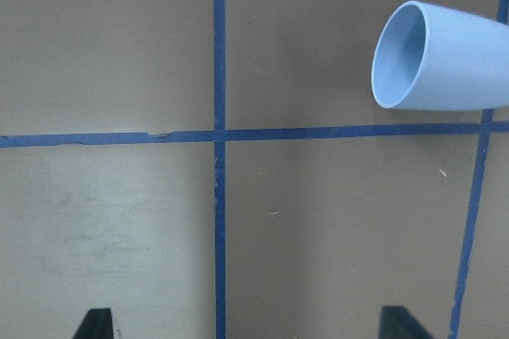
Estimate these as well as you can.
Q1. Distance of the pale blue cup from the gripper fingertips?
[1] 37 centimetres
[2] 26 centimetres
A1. 2

